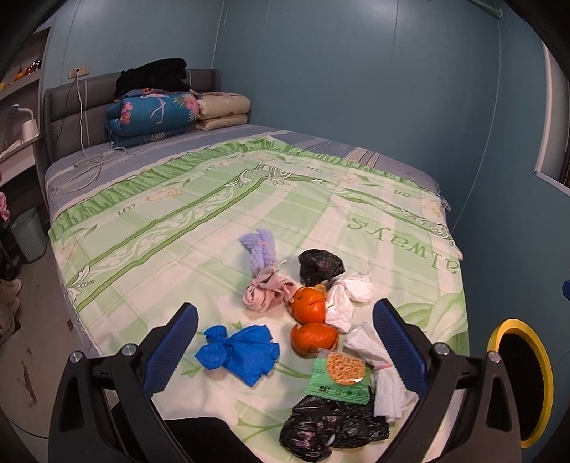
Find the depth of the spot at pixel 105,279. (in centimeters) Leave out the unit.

29.2

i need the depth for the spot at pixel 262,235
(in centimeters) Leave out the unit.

41.9

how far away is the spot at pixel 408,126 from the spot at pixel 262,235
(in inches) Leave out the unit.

61.0

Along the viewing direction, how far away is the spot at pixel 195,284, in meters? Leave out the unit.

0.333

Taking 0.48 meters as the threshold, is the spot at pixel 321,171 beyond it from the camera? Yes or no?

Yes.

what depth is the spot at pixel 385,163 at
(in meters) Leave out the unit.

1.257

